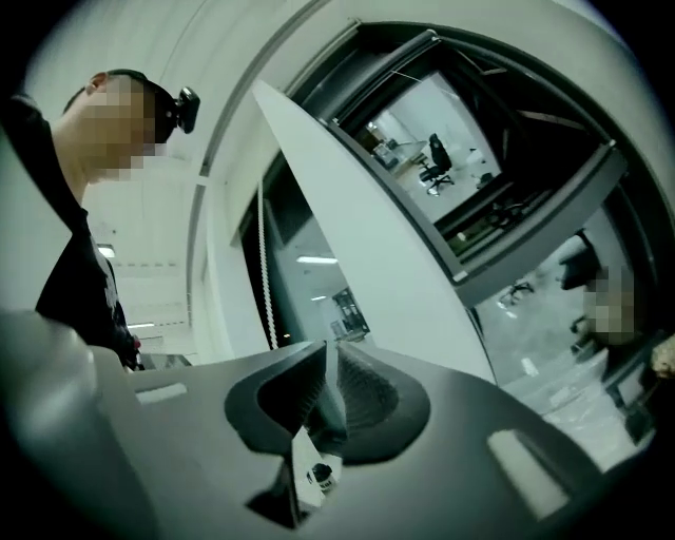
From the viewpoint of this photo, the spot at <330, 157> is 19.7 centimetres away.
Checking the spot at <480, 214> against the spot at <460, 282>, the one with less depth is the spot at <460, 282>.
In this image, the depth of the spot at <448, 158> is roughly 258.6 centimetres.
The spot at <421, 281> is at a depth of 13.0 centimetres.
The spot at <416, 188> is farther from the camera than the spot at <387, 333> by 304.0 centimetres.
